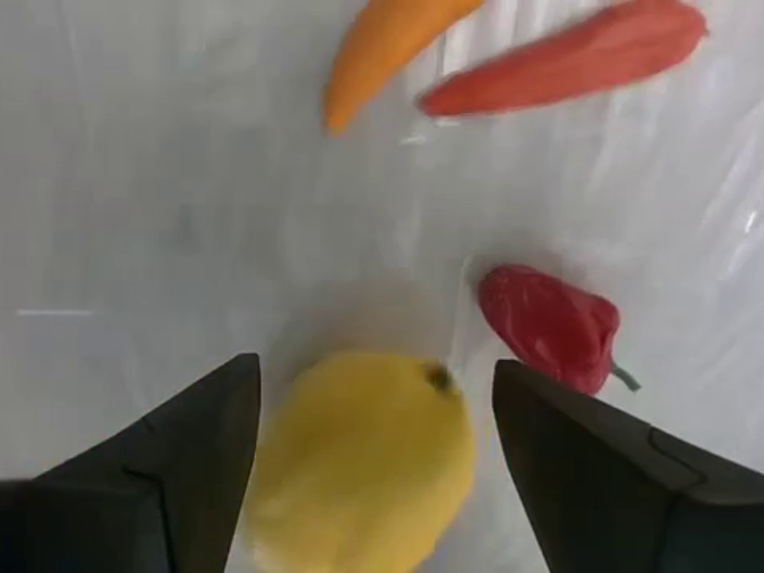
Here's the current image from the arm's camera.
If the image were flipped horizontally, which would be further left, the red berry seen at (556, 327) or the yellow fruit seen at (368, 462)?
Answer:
the red berry
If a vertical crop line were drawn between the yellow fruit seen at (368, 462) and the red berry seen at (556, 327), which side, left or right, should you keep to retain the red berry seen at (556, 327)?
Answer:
right
